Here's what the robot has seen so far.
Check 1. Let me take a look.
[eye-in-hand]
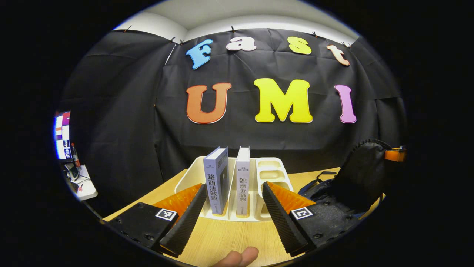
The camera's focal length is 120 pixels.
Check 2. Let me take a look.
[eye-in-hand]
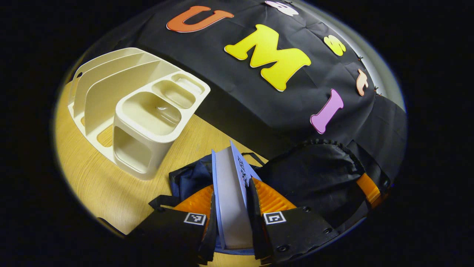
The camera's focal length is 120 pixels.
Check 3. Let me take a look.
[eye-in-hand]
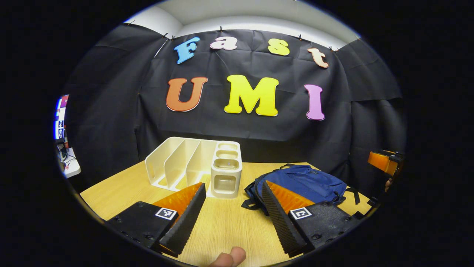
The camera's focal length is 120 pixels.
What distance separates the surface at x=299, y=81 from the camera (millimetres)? 713
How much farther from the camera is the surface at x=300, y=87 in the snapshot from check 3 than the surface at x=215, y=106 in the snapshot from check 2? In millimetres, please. 192
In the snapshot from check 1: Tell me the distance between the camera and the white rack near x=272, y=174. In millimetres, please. 399
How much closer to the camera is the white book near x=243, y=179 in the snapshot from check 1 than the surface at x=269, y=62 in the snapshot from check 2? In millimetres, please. 134
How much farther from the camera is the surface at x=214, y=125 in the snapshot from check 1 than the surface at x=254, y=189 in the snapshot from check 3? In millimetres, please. 338
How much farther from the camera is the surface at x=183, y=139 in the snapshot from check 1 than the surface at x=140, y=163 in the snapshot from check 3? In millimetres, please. 228
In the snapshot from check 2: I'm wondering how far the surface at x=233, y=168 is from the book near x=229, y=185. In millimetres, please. 24
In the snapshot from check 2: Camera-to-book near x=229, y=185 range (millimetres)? 116
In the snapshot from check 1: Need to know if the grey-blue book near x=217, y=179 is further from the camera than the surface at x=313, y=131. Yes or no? No.
